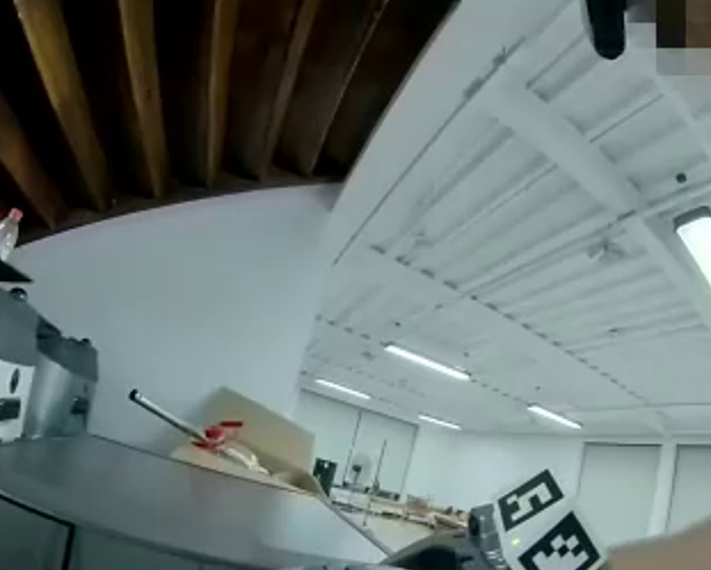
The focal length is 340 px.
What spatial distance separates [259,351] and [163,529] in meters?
1.524

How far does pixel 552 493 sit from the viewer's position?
0.692 ft

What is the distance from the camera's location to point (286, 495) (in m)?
0.625

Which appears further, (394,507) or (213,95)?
(394,507)

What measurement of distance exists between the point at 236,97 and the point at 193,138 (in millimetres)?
259

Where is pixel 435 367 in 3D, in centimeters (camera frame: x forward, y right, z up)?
(395.4, 95.4, -93.3)

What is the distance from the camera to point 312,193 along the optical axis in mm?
2143

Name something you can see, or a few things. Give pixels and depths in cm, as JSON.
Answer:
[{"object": "washer", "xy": [51, 548], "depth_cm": 16.6}]

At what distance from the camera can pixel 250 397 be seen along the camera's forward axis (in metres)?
1.604

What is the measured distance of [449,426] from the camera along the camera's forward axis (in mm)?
5290

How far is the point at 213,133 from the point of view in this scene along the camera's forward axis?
1.455 m

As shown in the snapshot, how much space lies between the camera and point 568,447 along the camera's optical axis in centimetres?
455.5

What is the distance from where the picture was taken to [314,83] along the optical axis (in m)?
1.492

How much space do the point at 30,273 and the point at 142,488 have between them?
1.649 m

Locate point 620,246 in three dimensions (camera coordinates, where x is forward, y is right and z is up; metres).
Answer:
(1.572, 1.305, 0.271)

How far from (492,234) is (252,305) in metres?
1.614

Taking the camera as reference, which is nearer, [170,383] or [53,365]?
[53,365]
